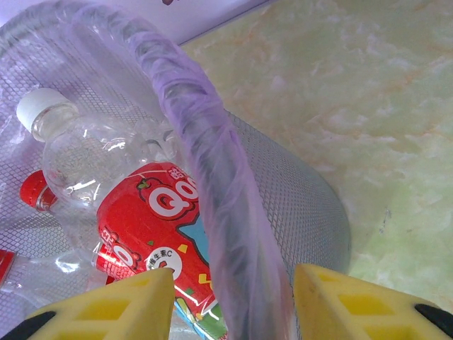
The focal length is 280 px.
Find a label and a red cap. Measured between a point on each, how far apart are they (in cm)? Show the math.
Label: at (148, 217), depth: about 13.5 cm
Red cap: at (37, 194), depth: about 20.7 cm
Gap in the image plane: about 10.6 cm
Depth gap = 20.7 - 13.5 = 7.2 cm
Distance = sqrt(gap in the image plane^2 + depth gap^2) = sqrt(10.6^2 + 7.2^2) = 12.8 cm
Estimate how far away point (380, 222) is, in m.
0.285
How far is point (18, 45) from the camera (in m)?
0.144
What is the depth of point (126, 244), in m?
0.138
